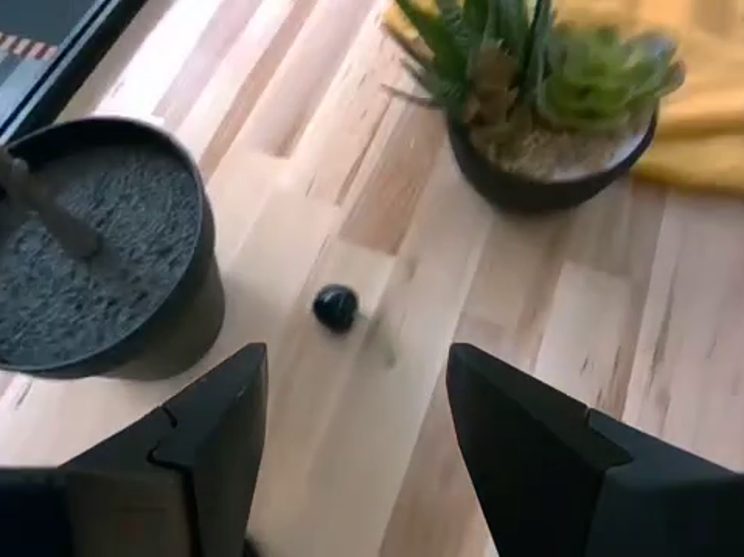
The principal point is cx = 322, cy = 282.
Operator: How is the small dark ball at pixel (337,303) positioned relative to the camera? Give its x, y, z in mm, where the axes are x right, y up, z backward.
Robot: [9, -11, -266]
